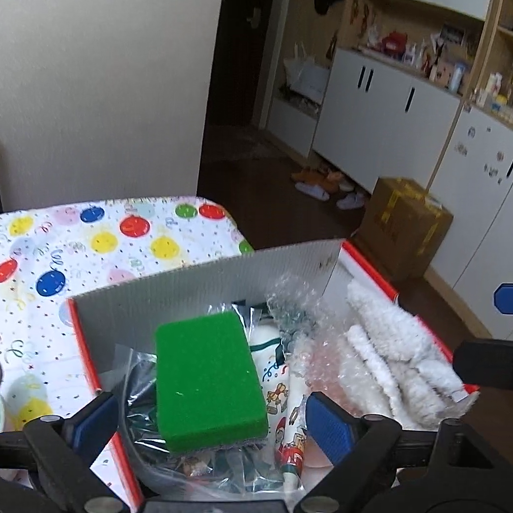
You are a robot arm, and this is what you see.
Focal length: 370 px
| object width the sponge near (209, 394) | 6.8 cm. |
